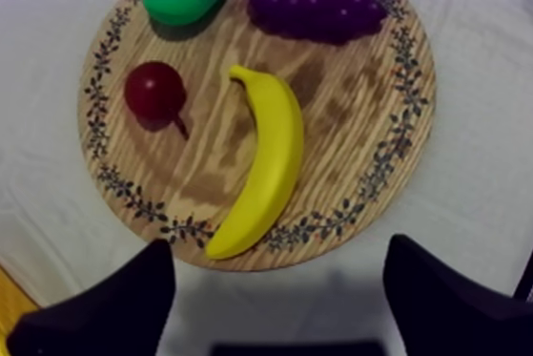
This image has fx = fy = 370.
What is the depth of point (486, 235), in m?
0.272
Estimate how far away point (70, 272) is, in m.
0.321
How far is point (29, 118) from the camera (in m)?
0.354
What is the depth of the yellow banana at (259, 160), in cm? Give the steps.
Real span: about 13.8 cm
Edge pixels: (247, 249), (271, 75)
Span in the image = sqrt((271 - 247)^2 + (249 - 75)^2) = 176 px
Depth = focal length * real span / span in the image = 370 * 13.8 / 176 = 29.0 cm
